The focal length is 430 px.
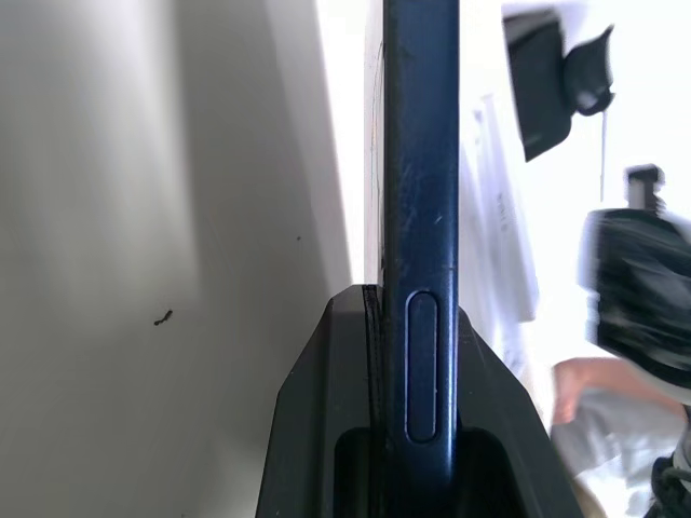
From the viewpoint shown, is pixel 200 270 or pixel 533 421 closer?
pixel 533 421

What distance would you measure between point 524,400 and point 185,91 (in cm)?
10.3

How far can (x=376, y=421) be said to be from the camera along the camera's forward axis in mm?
60

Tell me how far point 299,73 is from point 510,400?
0.432 feet

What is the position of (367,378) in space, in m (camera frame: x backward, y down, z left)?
(-0.066, 0.018, -0.003)

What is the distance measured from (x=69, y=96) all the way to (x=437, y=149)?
0.247 feet

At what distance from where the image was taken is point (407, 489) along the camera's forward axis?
5.6 cm

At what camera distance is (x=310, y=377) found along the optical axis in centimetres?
6.6

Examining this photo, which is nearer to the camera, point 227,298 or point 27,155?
point 27,155

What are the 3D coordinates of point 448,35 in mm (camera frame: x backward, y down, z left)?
(-57, -31, -14)

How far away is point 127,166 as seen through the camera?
0.092 metres

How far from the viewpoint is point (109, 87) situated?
0.297 ft

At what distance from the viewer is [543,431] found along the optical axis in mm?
61

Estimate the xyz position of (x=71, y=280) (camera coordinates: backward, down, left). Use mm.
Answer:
(-80, 4, 53)

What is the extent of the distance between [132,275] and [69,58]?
4.6 centimetres

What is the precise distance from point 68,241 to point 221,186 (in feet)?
0.134

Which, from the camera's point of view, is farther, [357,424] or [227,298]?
[227,298]

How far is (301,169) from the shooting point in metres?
0.146

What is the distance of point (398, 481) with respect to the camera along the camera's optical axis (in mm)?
56

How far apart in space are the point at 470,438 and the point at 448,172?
3.8 centimetres

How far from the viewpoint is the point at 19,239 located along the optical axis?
0.074 metres
